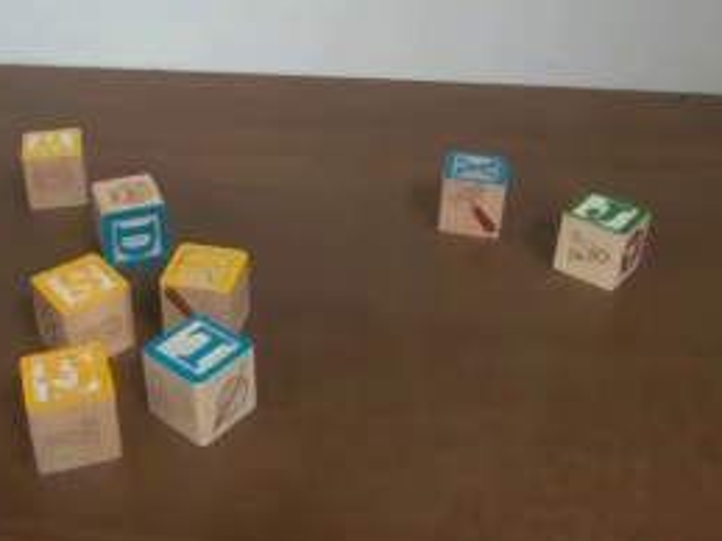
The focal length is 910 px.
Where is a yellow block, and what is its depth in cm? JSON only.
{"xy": [65, 375], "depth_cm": 32.1}
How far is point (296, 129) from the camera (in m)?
0.562
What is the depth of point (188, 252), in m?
0.387
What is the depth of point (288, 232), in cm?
45.9
